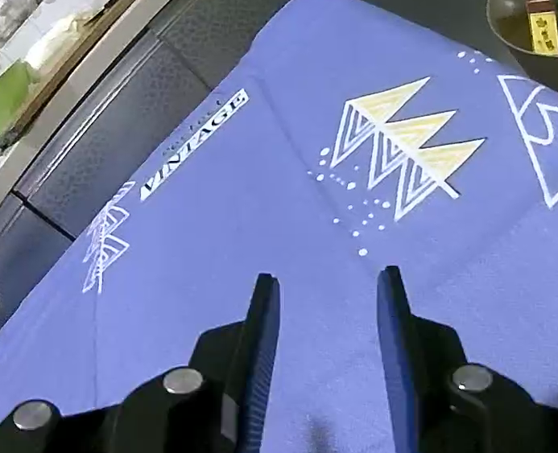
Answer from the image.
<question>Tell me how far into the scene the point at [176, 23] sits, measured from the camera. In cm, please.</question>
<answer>Depth: 82.2 centimeters.</answer>
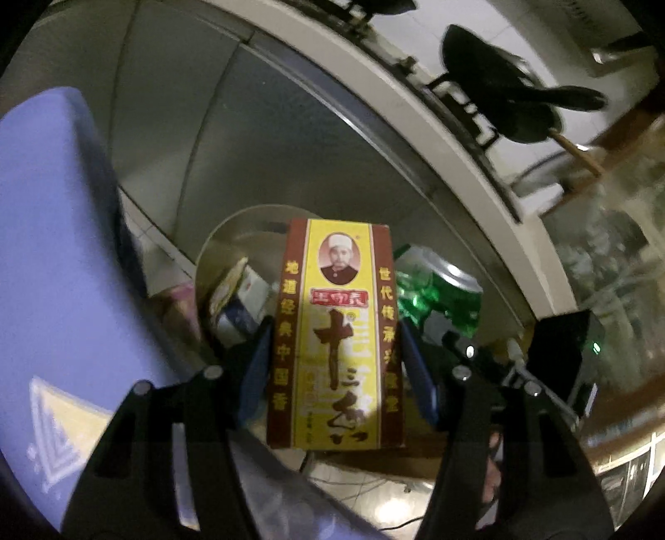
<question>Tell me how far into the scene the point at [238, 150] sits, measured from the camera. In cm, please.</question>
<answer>Depth: 38.4 centimeters.</answer>
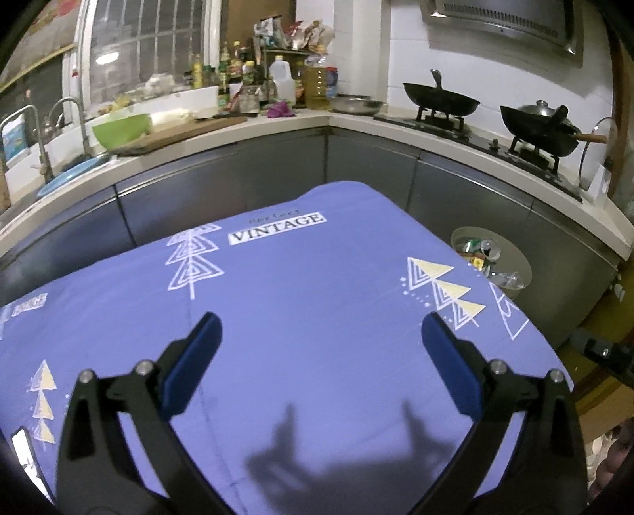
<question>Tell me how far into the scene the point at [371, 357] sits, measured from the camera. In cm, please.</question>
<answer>Depth: 23.2 centimeters.</answer>
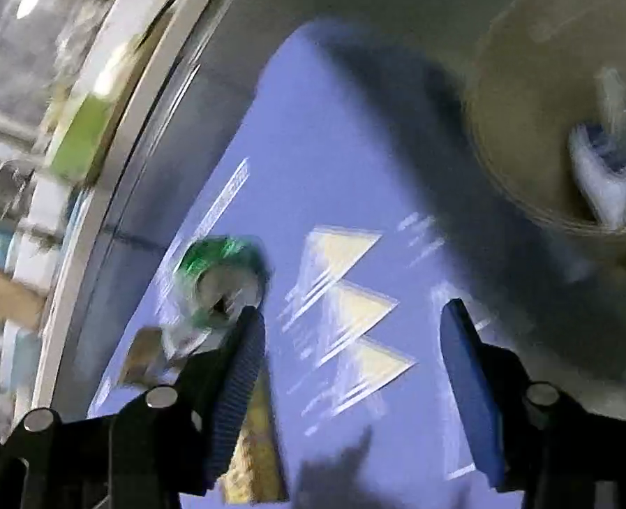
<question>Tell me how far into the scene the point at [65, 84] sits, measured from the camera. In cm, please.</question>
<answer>Depth: 107.2 centimeters.</answer>
